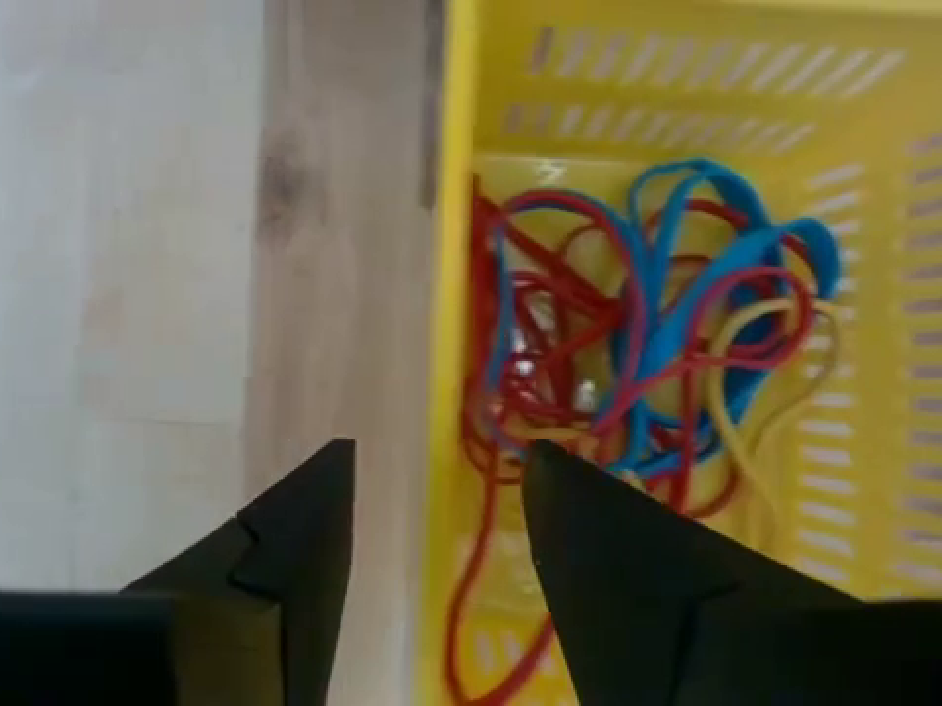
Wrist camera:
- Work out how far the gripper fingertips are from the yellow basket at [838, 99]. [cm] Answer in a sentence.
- The distance separating the yellow basket at [838, 99] from the fingertips is 12.3 centimetres.
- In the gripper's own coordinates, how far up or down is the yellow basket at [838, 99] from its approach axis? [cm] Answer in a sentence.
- In gripper coordinates, the vertical correction needed to align with the yellow basket at [838, 99] is 6.0 centimetres up.
